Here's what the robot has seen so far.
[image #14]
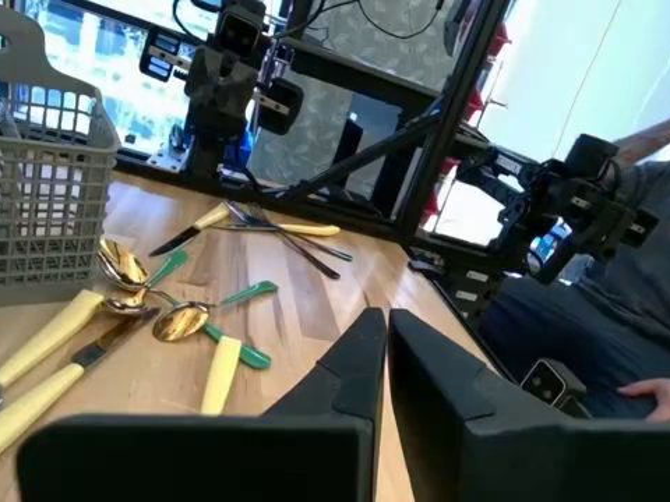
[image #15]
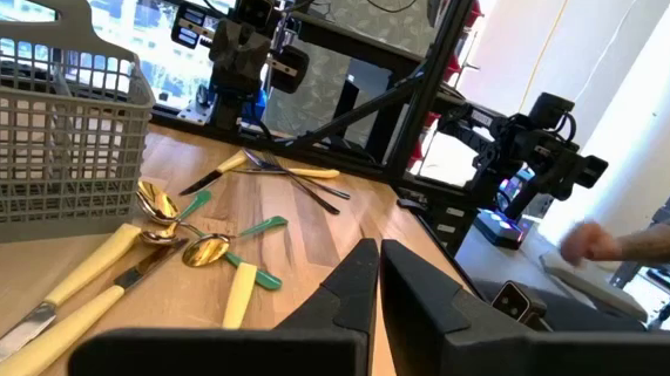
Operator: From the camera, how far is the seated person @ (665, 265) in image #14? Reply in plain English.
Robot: The distance between the lens and the seated person @ (665, 265) in image #14 is 87.3 centimeters.
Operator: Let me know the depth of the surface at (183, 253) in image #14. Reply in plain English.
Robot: Relative to the camera, the surface at (183, 253) in image #14 sits at a depth of 51.3 centimeters.
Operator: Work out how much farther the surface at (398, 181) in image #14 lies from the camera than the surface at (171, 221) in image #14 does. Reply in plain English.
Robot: The additional distance from the camera to the surface at (398, 181) in image #14, beyond the surface at (171, 221) in image #14, is 34.7 centimeters.
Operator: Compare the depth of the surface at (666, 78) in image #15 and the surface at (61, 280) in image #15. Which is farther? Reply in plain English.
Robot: Of the surface at (666, 78) in image #15 and the surface at (61, 280) in image #15, the more remote from the camera is the surface at (666, 78) in image #15.
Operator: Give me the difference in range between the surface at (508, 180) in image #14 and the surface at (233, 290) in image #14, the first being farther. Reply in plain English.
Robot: Depth-wise, the surface at (508, 180) in image #14 exceeds the surface at (233, 290) in image #14 by 43.9 centimeters.
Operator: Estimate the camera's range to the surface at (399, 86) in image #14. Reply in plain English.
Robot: The camera sees the surface at (399, 86) in image #14 at a depth of 113.9 centimeters.
